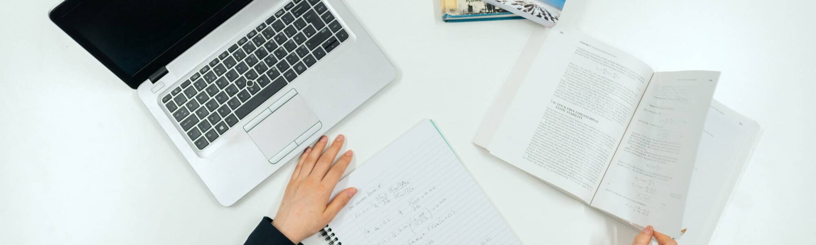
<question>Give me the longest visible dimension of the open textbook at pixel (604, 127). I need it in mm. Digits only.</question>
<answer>383</answer>
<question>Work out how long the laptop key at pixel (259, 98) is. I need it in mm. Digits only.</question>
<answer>88</answer>
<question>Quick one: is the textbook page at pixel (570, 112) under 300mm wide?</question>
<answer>yep</answer>
